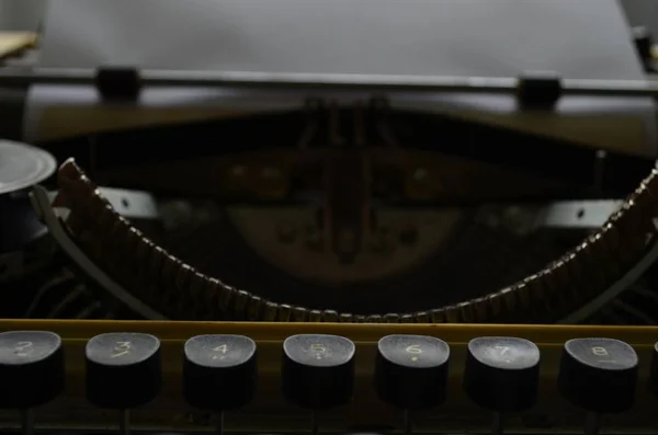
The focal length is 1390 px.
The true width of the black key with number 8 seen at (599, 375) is 0.015 m.
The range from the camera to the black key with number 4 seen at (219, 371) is 0.270 m.
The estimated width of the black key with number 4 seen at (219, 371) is 0.015 m.
